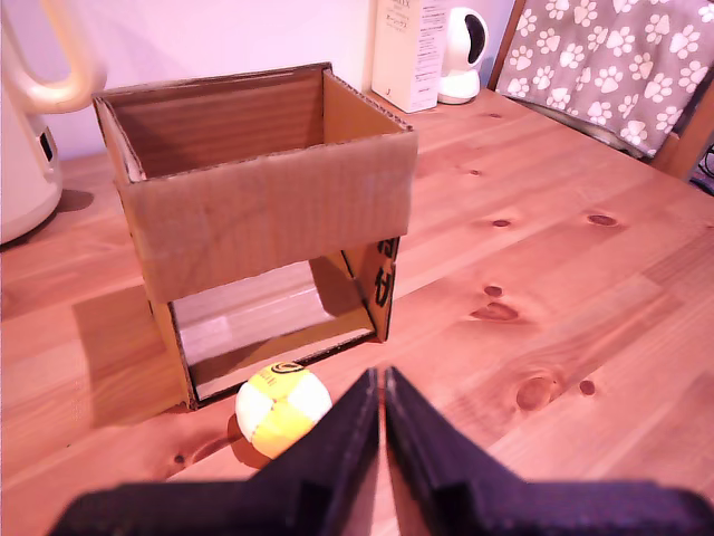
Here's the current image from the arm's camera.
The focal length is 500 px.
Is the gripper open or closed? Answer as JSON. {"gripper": "closed"}
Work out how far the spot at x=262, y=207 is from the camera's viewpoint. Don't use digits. Twenty-six centimetres.
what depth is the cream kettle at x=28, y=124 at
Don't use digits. Forty-one centimetres.
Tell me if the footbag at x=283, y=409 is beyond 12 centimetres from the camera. Yes.
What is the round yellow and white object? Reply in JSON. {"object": "ball"}
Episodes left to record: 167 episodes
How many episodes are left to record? 167 episodes
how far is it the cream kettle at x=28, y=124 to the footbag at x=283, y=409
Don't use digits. Thirty-three centimetres.
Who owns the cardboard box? Can't tell from the photo.
